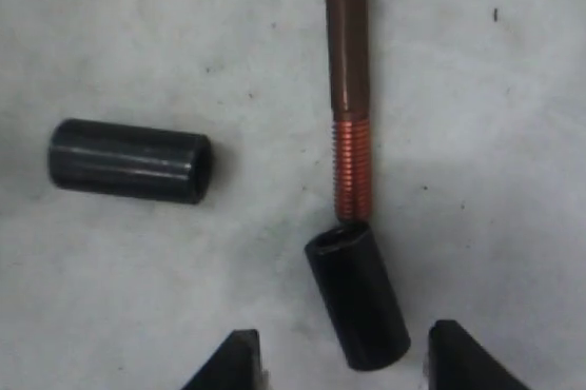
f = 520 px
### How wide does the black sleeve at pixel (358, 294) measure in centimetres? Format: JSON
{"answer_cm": 1.8}

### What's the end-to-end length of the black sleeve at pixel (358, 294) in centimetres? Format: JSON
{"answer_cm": 3.9}

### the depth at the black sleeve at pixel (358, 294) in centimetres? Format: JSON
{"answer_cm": 13.1}

